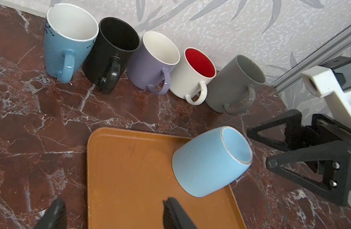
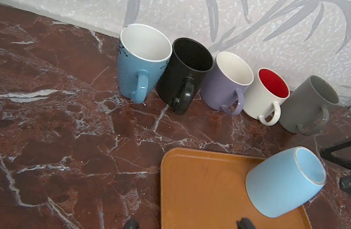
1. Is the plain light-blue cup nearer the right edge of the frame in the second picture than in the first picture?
yes
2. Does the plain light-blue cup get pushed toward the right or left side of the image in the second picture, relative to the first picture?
right
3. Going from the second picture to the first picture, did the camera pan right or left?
right
